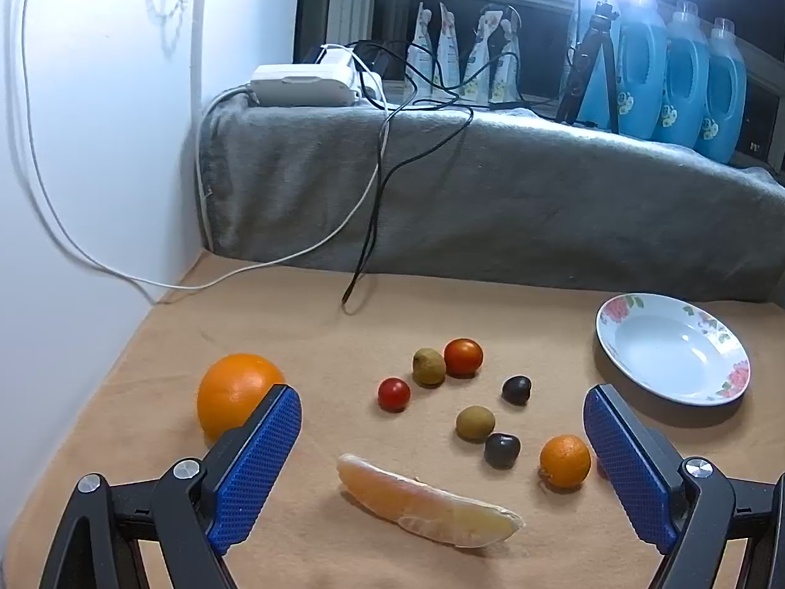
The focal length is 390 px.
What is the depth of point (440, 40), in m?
0.738
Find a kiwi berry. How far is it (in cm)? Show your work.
Position in the image: (429, 366)
Endpoints: (429, 348), (429, 388)
Apparent size = 388 − 348 = 40 px
Real size ≈ 3.3 cm
Depth = focal length × real size / apparent size = 390 × 3.3 / 40 = 32.2 cm
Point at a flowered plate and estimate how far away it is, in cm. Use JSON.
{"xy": [727, 385], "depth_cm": 28.7}
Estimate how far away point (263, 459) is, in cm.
8.3
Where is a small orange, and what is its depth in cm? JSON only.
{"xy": [566, 460], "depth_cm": 22.1}
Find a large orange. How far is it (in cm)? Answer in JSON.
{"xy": [233, 394], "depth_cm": 21.4}
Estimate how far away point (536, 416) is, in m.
0.290
